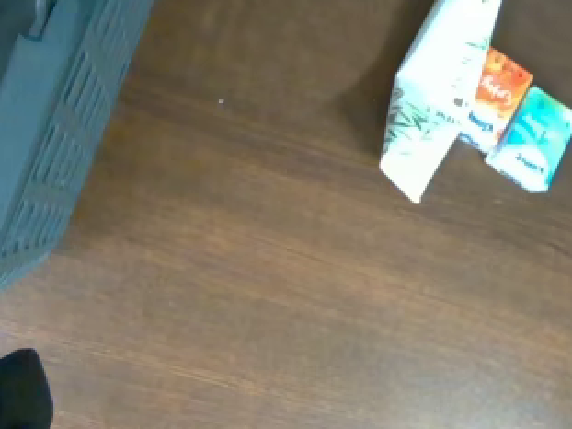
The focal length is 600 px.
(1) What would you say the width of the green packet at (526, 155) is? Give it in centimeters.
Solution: Close to 5.2 centimeters.
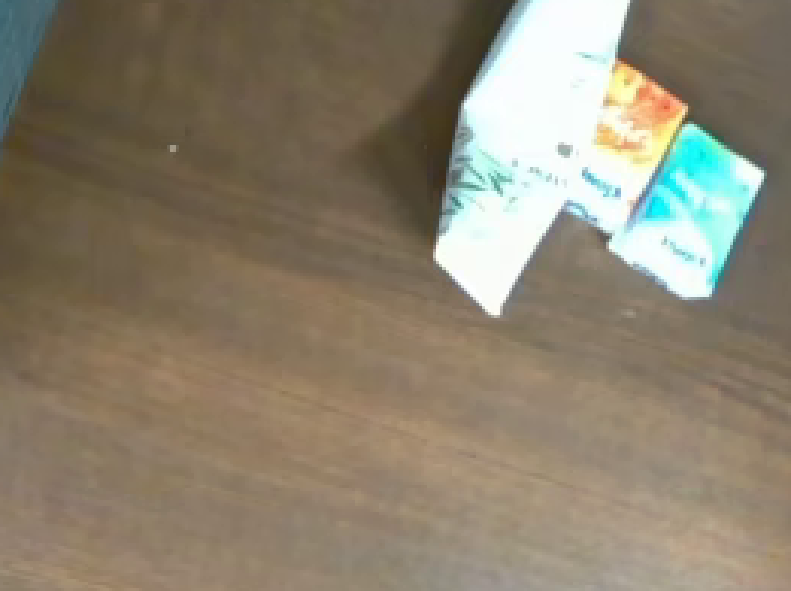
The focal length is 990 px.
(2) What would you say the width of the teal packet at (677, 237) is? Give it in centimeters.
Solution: Close to 5.2 centimeters.
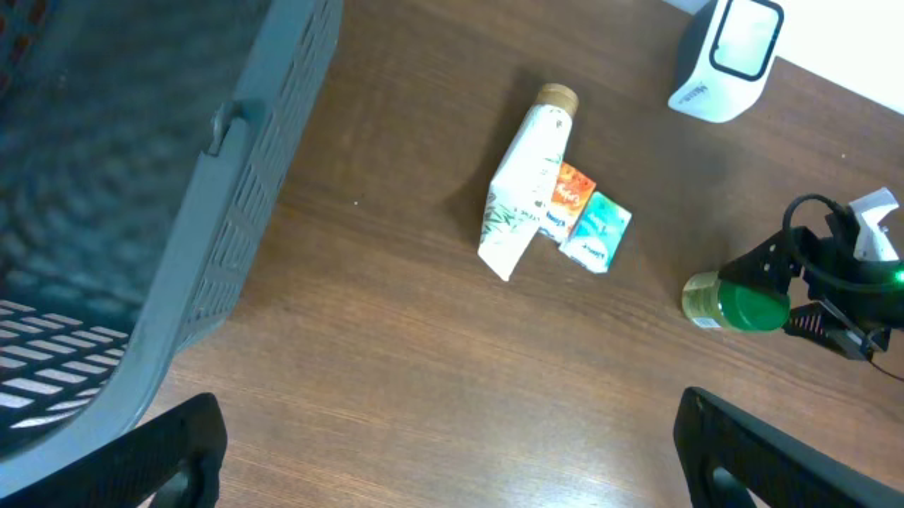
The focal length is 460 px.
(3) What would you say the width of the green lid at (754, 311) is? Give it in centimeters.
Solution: Close to 4.0 centimeters.
